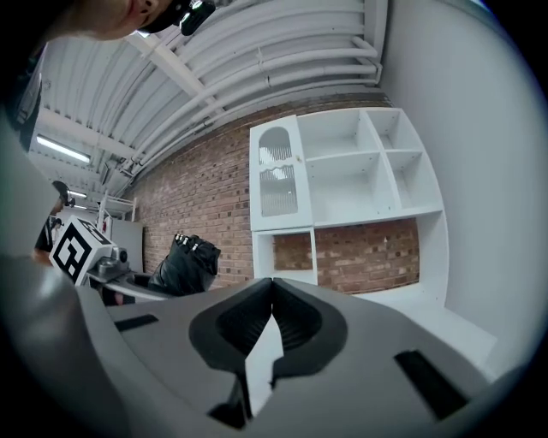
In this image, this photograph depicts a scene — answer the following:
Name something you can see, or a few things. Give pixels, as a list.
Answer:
- umbrella [187,264]

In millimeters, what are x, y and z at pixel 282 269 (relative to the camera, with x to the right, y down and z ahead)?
(46, 367, 829)

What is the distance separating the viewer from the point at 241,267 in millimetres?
921

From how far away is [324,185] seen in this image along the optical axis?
0.756m

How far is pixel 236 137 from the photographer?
3.727 feet

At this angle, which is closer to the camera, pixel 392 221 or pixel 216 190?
pixel 392 221

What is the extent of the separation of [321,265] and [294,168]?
0.599 metres

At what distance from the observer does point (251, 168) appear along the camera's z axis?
65.3 cm

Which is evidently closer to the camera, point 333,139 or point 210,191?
point 333,139

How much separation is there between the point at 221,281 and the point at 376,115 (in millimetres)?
1585

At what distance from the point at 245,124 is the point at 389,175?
130.6 cm

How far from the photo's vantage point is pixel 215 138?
1.241m

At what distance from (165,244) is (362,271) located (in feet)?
6.371

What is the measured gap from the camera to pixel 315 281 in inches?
19.18

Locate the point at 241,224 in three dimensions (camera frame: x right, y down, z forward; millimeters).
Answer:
(-257, 69, 973)

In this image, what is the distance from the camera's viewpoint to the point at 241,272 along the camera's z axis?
91.6cm

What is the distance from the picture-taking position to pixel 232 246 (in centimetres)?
97.0

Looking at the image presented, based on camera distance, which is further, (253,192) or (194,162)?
(194,162)
